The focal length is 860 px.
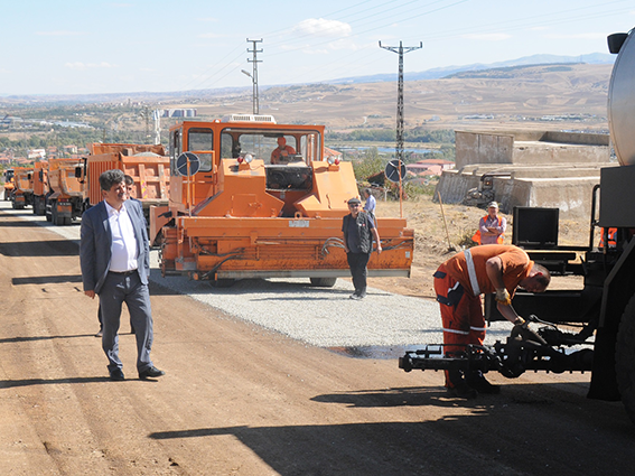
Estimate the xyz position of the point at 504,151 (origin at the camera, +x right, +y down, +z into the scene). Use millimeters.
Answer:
(9199, -4242, 42399)

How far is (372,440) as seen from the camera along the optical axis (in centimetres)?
574

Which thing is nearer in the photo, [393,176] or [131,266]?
[131,266]

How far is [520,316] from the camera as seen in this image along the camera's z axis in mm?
6903

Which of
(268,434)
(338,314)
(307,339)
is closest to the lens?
(268,434)

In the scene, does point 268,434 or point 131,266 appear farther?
point 131,266

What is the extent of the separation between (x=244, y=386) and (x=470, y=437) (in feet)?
7.47

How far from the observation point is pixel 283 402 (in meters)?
6.79

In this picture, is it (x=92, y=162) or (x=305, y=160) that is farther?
(x=92, y=162)

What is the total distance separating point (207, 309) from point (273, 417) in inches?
229

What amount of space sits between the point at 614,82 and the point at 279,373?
150 inches

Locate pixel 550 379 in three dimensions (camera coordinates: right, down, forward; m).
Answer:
(2.08, 1.26, 7.68)

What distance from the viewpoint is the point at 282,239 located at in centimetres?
1398

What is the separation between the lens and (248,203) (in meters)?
14.7

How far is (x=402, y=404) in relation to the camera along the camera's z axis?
6701 mm

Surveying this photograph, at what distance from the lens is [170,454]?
18.0ft

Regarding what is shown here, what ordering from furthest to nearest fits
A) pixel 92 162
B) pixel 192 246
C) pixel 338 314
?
pixel 92 162, pixel 192 246, pixel 338 314

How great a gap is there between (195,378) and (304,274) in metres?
6.52

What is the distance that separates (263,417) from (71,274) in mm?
10973

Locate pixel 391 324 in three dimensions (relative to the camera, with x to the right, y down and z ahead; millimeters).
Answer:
(919, 1073, 10721)

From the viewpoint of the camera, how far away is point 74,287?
14458 mm

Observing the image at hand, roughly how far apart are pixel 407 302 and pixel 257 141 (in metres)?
4.61

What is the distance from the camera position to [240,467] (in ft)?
17.1
